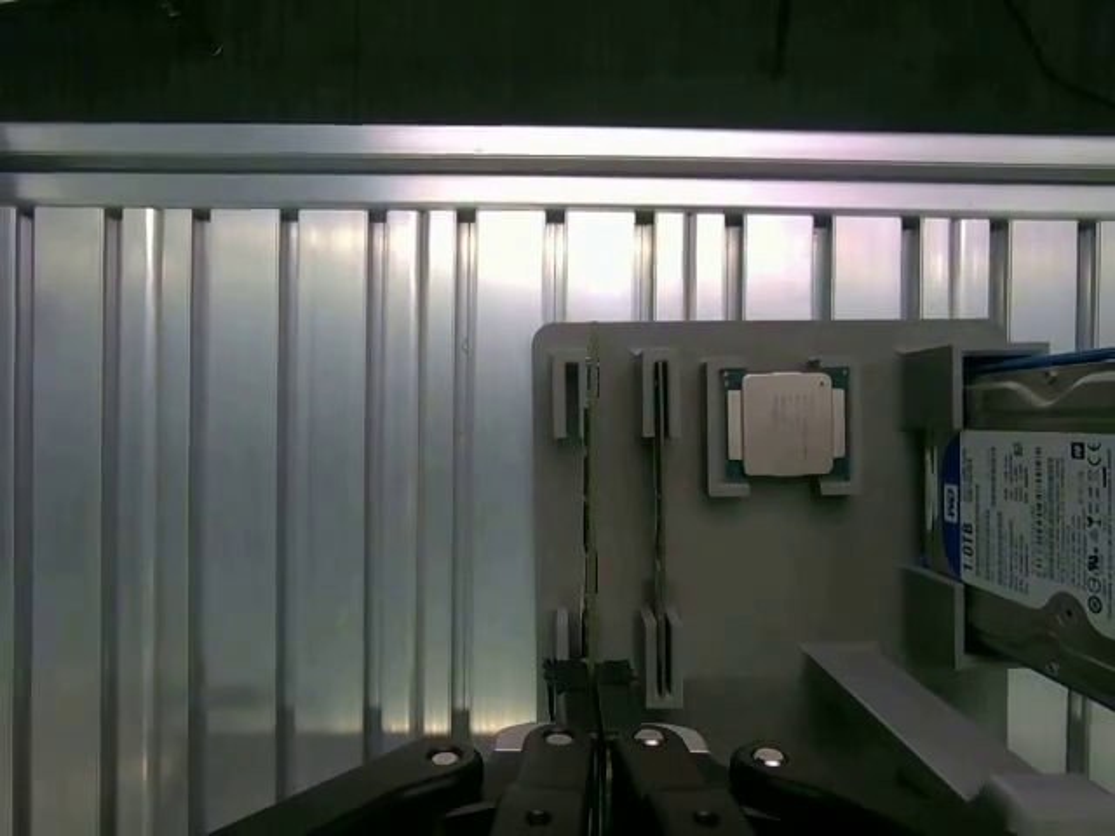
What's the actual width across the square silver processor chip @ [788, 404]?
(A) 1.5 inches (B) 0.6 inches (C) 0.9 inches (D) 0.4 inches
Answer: A
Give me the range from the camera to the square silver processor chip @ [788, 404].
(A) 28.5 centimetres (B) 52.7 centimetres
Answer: A
